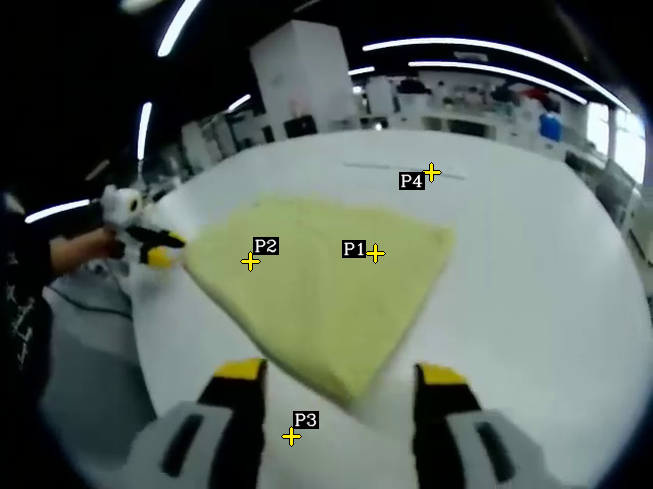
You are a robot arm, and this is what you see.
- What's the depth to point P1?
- 8.6 inches
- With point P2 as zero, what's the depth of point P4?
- 4.8 inches
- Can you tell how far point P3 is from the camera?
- 4.2 inches
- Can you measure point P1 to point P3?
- 7.2 inches
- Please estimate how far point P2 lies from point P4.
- 14.8 inches
